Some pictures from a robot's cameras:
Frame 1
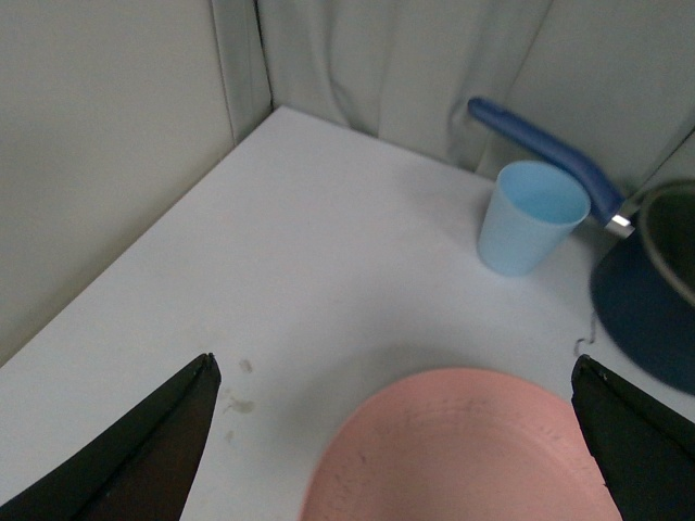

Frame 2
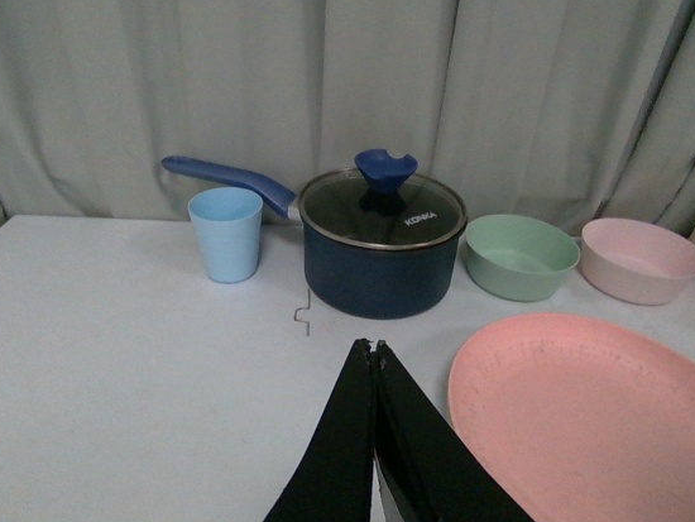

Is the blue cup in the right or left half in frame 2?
left

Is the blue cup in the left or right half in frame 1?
right

